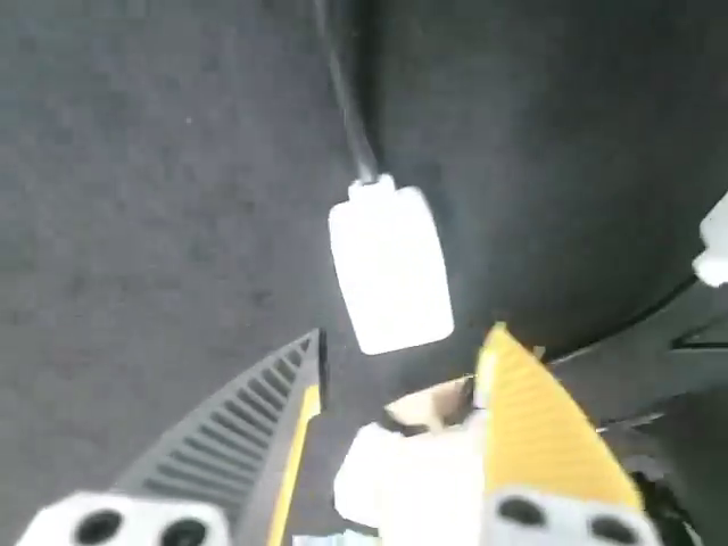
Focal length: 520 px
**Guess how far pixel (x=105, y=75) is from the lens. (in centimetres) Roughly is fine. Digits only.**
13

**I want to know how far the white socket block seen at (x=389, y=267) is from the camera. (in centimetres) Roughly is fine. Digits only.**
14

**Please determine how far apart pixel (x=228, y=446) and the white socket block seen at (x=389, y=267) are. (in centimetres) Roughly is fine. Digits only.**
7

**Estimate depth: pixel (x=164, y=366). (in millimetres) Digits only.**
199

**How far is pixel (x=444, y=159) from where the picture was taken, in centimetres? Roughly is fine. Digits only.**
15

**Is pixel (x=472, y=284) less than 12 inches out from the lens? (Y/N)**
Y

